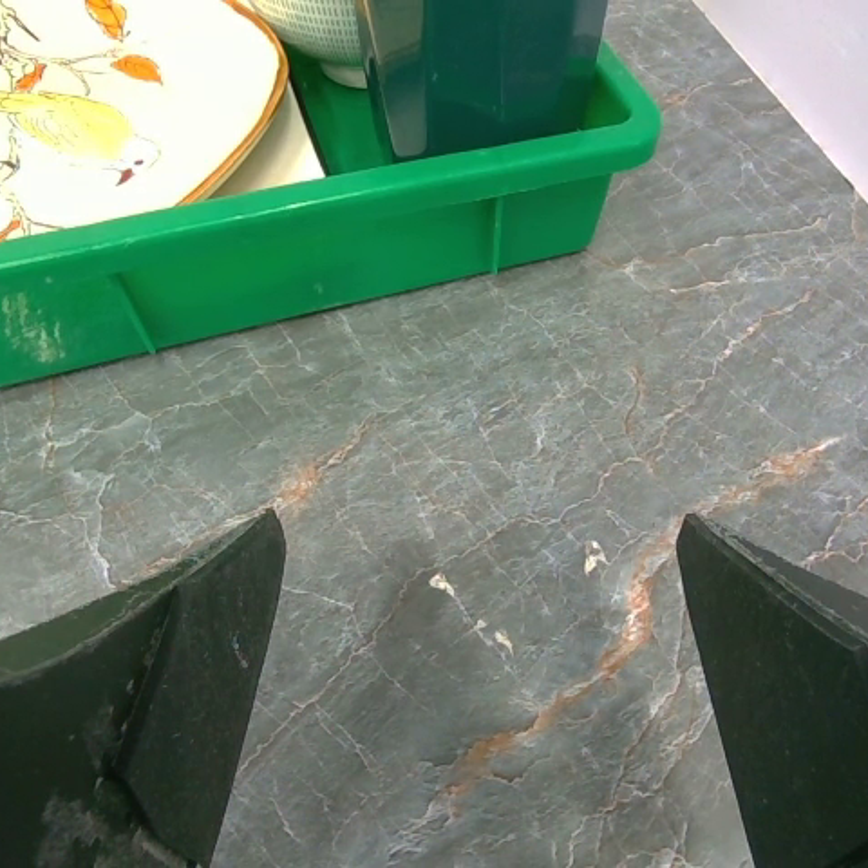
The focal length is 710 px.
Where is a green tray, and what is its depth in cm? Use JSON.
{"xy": [29, 308], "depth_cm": 21.0}
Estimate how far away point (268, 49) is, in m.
0.292
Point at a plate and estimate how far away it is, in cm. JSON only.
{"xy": [69, 113], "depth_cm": 28.5}
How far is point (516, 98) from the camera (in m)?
0.228
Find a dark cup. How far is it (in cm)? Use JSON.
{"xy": [467, 73], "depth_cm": 21.8}
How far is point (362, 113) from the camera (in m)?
0.321
